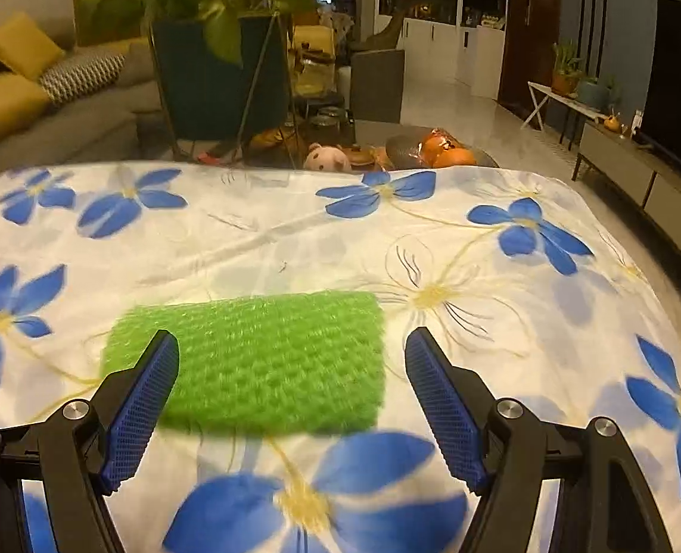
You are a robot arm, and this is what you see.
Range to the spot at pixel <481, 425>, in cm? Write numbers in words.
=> Seven centimetres
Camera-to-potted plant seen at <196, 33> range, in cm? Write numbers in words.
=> Thirty-one centimetres
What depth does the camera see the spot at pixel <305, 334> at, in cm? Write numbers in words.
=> Fifteen centimetres
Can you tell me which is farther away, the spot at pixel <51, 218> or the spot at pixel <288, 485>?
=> The spot at pixel <51, 218>
